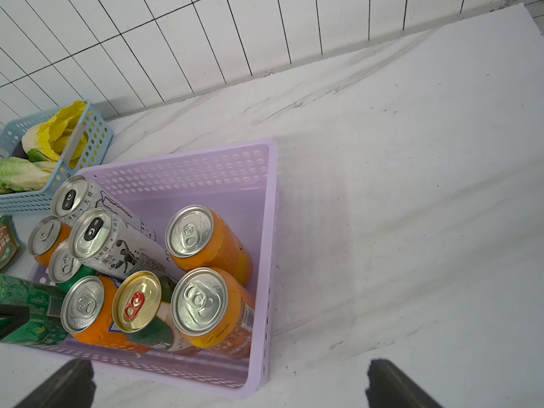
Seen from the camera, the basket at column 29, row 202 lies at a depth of 0.54 m.
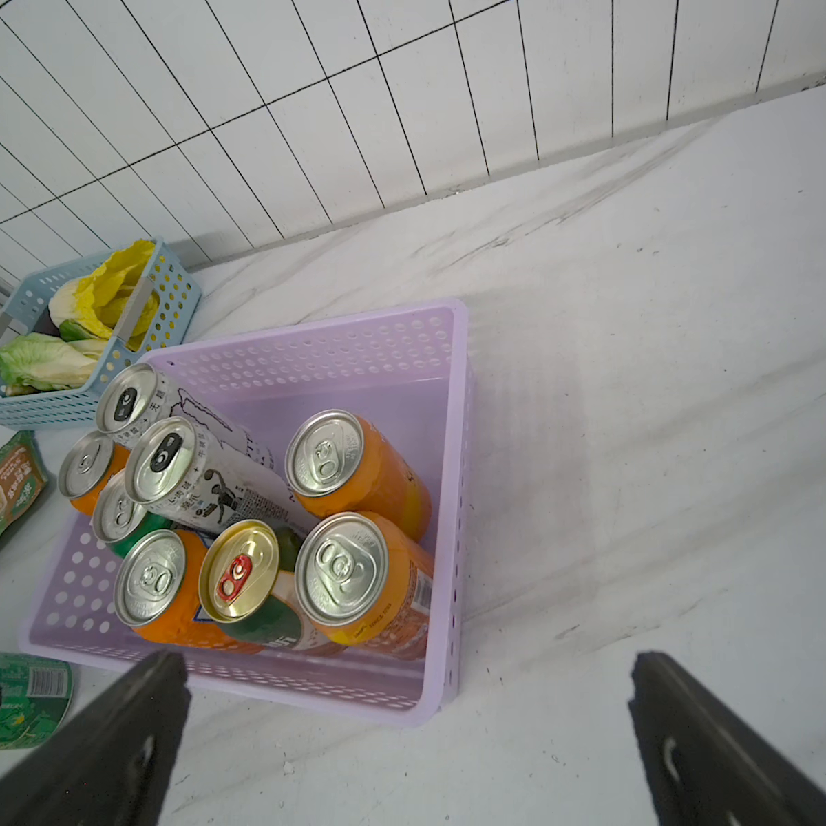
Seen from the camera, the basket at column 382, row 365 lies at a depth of 0.42 m.
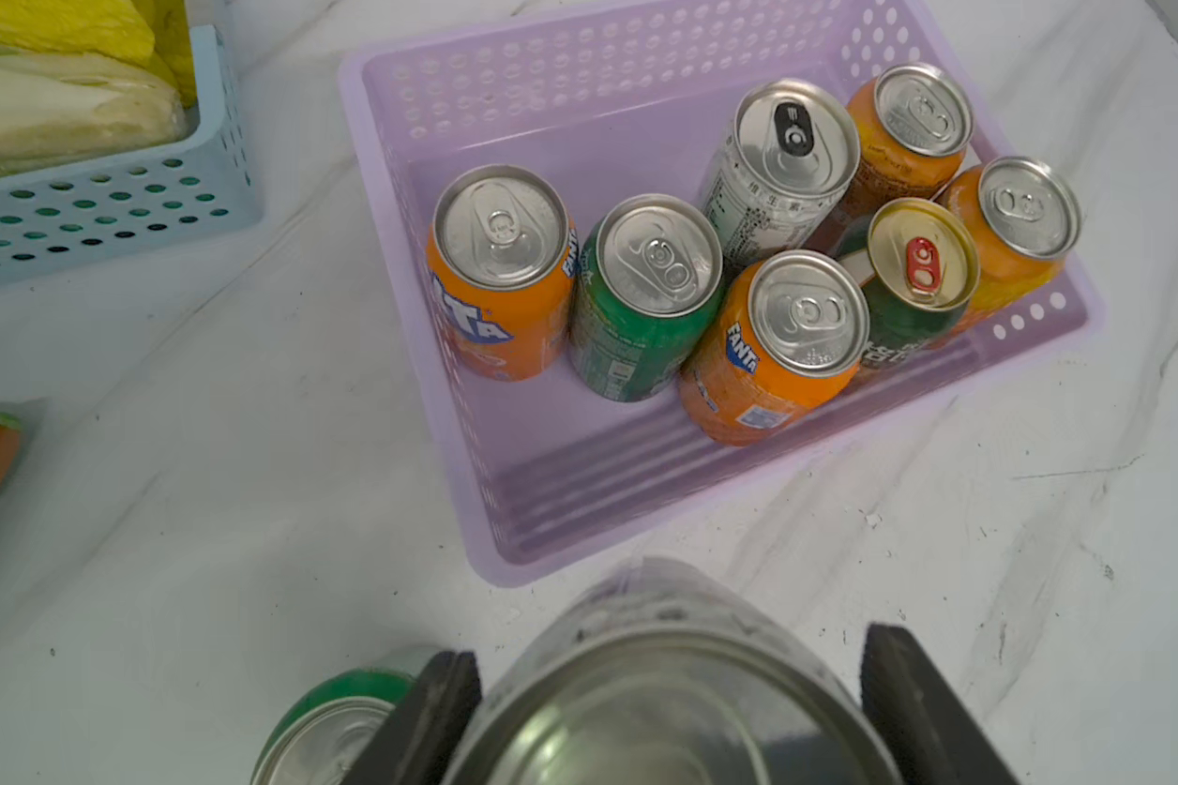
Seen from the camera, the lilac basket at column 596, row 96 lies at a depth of 0.40 m.
